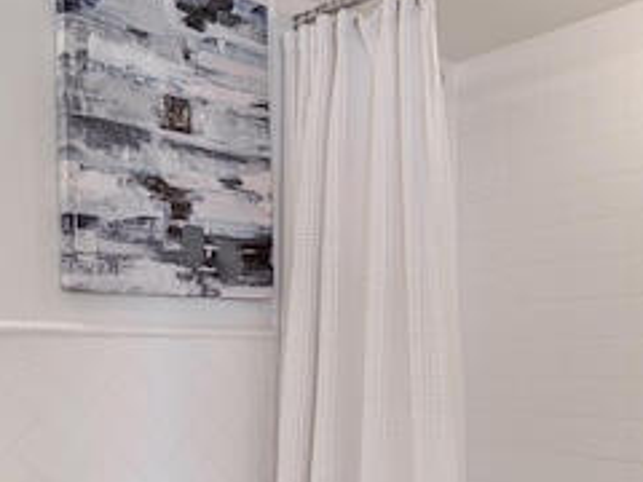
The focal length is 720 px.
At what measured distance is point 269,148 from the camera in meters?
1.84

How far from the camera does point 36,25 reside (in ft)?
4.61

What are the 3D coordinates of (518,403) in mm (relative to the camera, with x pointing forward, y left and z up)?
(2226, -572, -497)

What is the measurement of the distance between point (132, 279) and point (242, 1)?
0.77 m

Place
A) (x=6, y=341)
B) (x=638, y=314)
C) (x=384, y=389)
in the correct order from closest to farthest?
1. (x=6, y=341)
2. (x=384, y=389)
3. (x=638, y=314)

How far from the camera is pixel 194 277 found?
1.61m

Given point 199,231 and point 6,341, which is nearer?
point 6,341

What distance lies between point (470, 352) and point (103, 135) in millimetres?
1409

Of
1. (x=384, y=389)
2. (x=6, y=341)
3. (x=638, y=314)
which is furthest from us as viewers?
(x=638, y=314)

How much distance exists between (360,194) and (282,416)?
55 cm

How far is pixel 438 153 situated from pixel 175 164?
1.85 feet

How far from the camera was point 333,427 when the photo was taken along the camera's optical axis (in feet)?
5.41

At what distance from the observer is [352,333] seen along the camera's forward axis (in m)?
1.71

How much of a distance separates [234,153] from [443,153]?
47 centimetres

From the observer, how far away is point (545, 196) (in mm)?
2267

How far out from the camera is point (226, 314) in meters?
1.71

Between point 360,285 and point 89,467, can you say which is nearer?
point 89,467

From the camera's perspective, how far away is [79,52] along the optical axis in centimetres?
144

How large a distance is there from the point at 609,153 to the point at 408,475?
111 centimetres

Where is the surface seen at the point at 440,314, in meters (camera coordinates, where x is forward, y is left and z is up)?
(1.55, -0.24, -0.16)

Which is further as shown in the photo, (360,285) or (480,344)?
(480,344)

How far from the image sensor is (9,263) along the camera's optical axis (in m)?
1.29

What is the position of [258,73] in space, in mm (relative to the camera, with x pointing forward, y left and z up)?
(1845, 169, 399)
